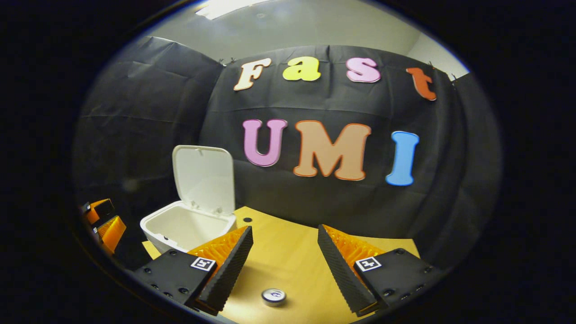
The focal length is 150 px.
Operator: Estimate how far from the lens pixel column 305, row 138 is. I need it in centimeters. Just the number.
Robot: 72.5
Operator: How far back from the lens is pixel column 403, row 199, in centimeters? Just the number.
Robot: 54.5
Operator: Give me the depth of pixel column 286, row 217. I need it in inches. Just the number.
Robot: 33.1
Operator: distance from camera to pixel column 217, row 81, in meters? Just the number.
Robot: 0.889
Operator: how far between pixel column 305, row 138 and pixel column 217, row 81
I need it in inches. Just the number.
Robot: 37.0
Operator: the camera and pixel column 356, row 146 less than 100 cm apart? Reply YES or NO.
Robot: YES
